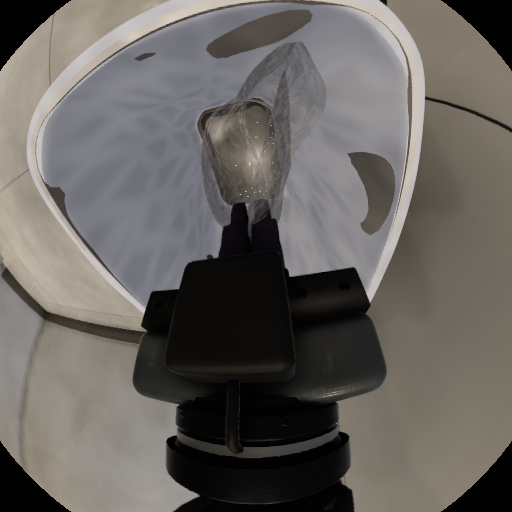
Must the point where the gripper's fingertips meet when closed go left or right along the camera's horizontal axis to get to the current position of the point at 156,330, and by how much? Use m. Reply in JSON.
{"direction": "left", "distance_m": 0.039}

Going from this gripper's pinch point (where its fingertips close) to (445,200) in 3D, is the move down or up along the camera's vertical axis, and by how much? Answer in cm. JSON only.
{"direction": "up", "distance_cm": 2.1}

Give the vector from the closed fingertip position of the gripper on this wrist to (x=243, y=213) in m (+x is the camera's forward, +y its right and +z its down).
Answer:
(-0.022, -0.006, 0.003)

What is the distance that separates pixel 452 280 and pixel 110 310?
115.9 centimetres

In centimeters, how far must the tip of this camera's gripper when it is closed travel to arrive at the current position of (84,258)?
69.9

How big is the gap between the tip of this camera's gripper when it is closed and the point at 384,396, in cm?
30.7

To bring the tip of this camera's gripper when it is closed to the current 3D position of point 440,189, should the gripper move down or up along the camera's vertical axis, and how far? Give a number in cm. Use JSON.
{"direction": "up", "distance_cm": 3.4}

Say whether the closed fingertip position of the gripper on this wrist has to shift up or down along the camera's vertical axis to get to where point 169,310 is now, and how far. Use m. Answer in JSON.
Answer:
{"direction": "down", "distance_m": 0.057}

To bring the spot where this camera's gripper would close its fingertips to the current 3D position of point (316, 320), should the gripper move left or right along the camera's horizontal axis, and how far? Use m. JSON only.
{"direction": "right", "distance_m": 0.024}

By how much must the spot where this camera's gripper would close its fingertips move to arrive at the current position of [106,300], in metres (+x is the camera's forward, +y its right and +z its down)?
(0.526, -0.695, 0.241)

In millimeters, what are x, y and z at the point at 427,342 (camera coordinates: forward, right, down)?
(133, 189, 95)

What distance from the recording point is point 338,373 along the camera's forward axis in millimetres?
46

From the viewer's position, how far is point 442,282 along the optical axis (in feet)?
0.410

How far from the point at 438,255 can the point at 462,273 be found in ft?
0.118

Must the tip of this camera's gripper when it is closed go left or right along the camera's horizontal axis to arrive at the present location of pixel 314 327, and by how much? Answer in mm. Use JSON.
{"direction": "right", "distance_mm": 22}

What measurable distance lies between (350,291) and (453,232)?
0.163m

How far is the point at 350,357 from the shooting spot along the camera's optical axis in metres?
0.048

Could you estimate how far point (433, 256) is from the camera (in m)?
0.138

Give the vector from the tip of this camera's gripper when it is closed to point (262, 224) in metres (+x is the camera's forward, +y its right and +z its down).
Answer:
(-0.037, 0.007, 0.014)

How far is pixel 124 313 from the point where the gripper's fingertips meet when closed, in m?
0.951
